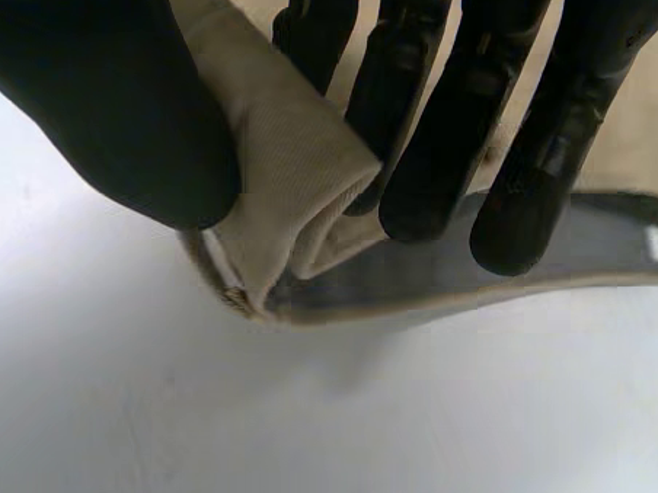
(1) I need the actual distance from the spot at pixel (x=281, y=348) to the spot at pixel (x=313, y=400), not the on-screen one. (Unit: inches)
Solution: around 1.3 inches
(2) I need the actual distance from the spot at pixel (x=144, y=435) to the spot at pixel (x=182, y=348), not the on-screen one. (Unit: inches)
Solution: around 1.8 inches
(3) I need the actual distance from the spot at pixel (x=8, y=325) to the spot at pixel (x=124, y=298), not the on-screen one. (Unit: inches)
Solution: around 2.3 inches
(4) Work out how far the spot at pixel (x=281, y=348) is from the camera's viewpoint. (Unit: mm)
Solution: around 302 millimetres
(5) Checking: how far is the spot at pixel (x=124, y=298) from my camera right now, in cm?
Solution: around 30.0 centimetres
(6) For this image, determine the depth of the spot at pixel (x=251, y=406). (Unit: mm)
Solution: around 292 millimetres
